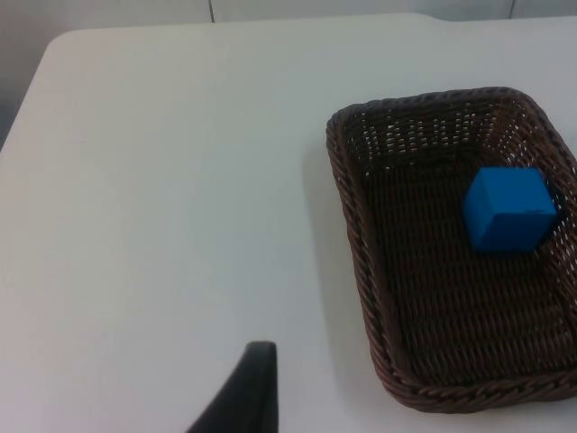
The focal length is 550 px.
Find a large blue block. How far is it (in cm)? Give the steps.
Position in the image: (507, 207)
Edge pixels: (462, 209), (555, 209)
Apparent size = 555 - 462 = 93 px
Real size: about 7.6 cm
Depth = focal length * real size / apparent size = 550 * 7.6 / 93 = 44.9 cm
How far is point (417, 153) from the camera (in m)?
0.535
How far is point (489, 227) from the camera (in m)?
0.437
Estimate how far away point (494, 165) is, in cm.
53.0
